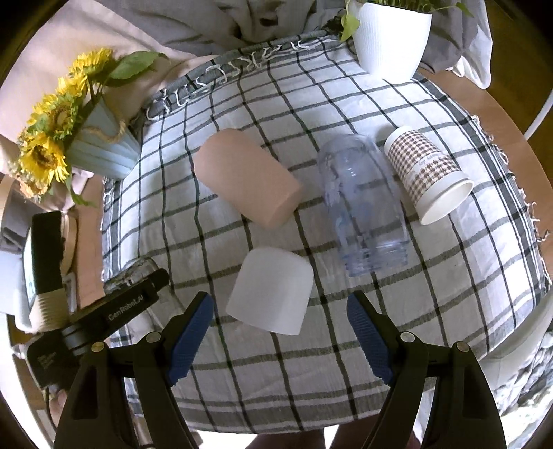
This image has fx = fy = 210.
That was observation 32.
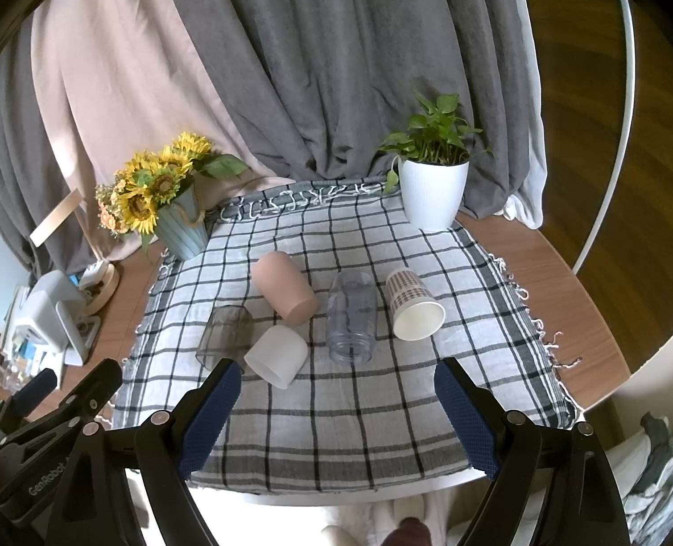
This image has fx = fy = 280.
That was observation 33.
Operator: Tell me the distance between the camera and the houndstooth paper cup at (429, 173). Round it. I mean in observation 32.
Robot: Around 15 cm.
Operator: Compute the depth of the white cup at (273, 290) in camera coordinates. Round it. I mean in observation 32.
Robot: Around 16 cm.
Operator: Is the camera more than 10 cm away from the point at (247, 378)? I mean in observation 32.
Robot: Yes.
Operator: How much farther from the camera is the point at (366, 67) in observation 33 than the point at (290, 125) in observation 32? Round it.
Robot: 16 cm.
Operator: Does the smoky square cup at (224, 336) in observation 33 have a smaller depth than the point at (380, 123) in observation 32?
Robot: No.
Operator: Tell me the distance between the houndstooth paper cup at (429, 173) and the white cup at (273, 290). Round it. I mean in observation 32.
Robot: Around 17 cm.
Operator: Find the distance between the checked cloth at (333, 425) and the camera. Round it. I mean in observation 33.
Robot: Around 29 cm.
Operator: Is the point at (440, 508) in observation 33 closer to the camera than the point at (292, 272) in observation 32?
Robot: No.
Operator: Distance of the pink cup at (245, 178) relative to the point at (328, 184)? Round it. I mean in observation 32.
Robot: Around 7 cm.
